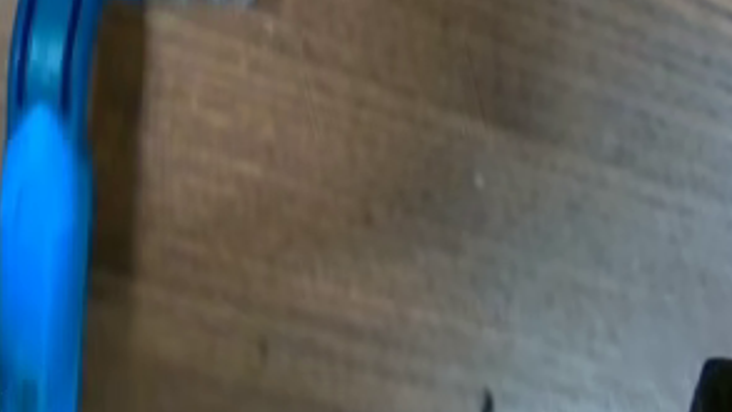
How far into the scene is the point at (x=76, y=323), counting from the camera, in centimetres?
Roughly 10.8 cm.

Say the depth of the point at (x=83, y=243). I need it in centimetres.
It's 10.1 cm away.

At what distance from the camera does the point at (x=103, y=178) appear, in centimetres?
11.1 cm from the camera.

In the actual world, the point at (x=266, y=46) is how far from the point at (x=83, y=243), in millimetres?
My estimate is 34 mm.

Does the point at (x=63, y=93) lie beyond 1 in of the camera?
yep

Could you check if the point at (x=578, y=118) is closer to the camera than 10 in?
yep

